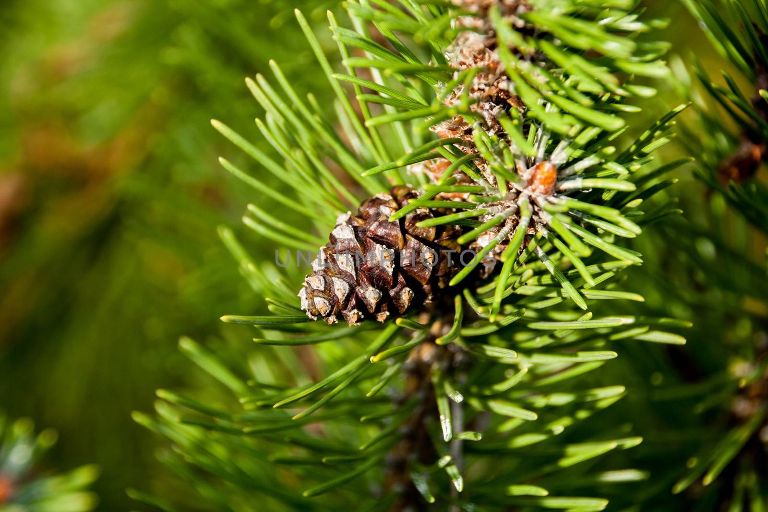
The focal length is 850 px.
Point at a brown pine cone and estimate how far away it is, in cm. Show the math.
Position in the image: (380, 262)
Edge pixels: (302, 306), (457, 226)
Span in pixels = sqrt((457 - 302)^2 + (306 - 226)^2) = 174 px
Actual span: about 3.7 cm
Depth = focal length * actual span / span in pixels = 850 * 3.7 / 174 = 18.1 cm
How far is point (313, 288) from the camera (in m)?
0.178
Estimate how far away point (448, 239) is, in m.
0.185
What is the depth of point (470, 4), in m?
0.163
